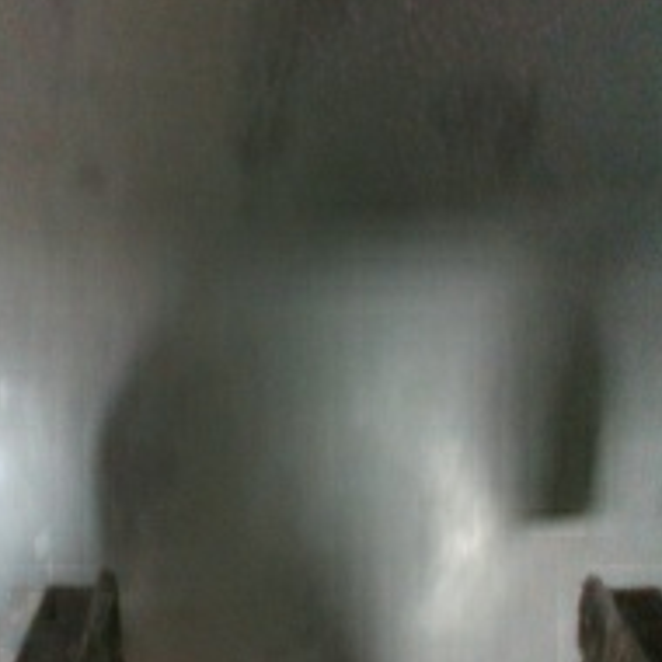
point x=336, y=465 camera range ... 9cm
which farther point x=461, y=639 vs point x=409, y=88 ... point x=461, y=639
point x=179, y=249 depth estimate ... 8cm
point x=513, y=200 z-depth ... 8cm
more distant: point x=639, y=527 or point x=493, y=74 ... point x=639, y=527
